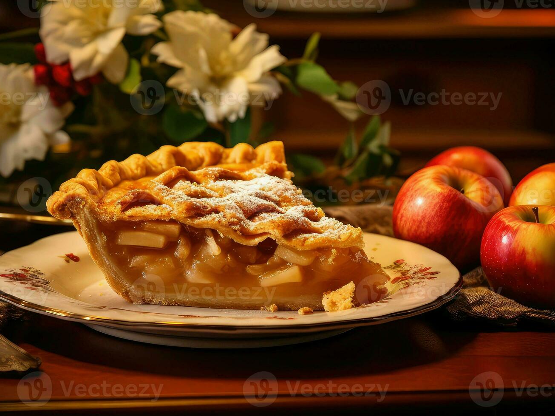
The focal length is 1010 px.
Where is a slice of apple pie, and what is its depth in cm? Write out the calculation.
Pixel: (213, 230)
Edge pixels: (50, 198), (386, 275)
Span in pixels = sqrt((386 - 50)**2 + (275 - 198)**2) = 345 px
True span ~ 19.3 cm
Distance from the camera = focal length * true span / span in pixels = 1010 * 19.3 / 345 = 56.5 cm
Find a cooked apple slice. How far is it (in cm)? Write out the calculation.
Pixel: (141, 239)
Edge pixels: (117, 236), (166, 241)
Span in pixels = sqrt((166 - 117)**2 + (241 - 236)**2) = 49 px
True span ~ 2.7 cm
Distance from the camera = focal length * true span / span in pixels = 1010 * 2.7 / 49 = 55.7 cm
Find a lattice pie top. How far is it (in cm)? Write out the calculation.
Pixel: (208, 195)
Edge pixels: (63, 184), (359, 230)
Span in pixels = sqrt((359 - 63)**2 + (230 - 184)**2) = 300 px
True span ~ 17.3 cm
Distance from the camera = focal length * true span / span in pixels = 1010 * 17.3 / 300 = 58.2 cm
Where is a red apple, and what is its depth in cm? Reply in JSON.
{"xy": [539, 256], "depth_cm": 54.7}
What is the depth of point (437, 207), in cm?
62.5
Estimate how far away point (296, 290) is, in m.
0.56
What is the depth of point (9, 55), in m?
0.67
